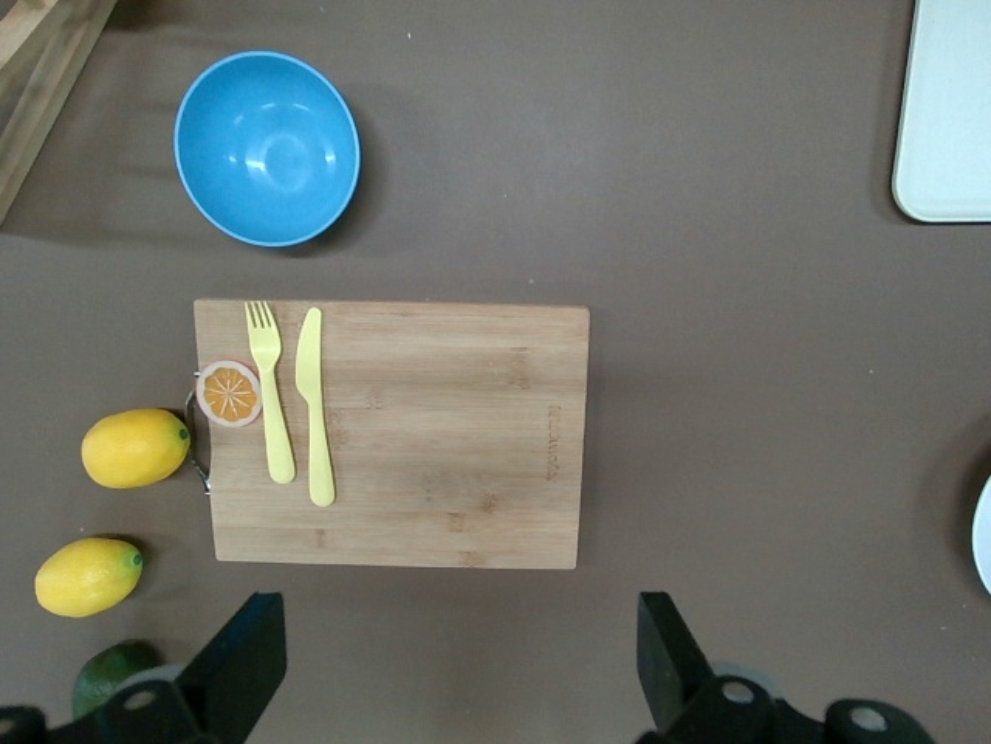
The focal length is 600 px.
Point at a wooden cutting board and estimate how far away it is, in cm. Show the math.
Pixel: (456, 402)
Opposite edges: (209, 429), (582, 438)
Size in the image = √((582 - 209)² + (438 - 429)²) = 373 px
Real size ≈ 32.2 cm
Depth = focal length × real size / size in the image = 600 × 32.2 / 373 = 51.8 cm
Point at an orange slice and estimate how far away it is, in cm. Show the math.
Pixel: (228, 388)
Opposite edges: (229, 360), (229, 425)
Size in the image = 425 - 360 = 65 px
Real size ≈ 5.6 cm
Depth = focal length × real size / size in the image = 600 × 5.6 / 65 = 51.7 cm
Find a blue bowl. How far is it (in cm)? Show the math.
Pixel: (267, 132)
Opposite edges: (203, 212), (331, 83)
Size in the image = √((331 - 203)² + (212 - 83)²) = 182 px
Real size ≈ 13.3 cm
Depth = focal length × real size / size in the image = 600 × 13.3 / 182 = 43.8 cm
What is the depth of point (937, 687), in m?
0.584
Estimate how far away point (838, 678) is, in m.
0.582
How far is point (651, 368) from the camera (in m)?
0.519
